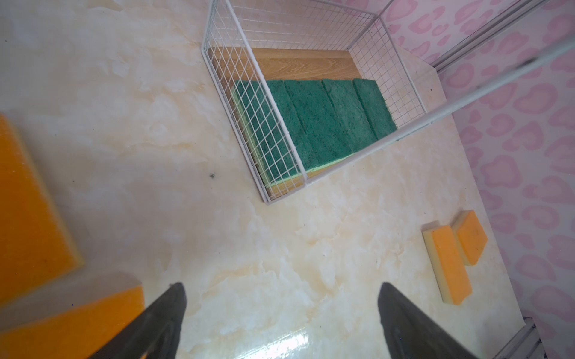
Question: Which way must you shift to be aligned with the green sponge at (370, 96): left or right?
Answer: I'd say right.

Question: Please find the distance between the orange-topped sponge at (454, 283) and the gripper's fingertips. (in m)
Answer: That's about 0.416 metres.

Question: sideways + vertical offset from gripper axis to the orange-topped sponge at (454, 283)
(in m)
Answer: Go 0.307 metres to the right and 0.222 metres down.

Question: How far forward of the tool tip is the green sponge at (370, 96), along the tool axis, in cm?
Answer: Approx. 31.1 centimetres.

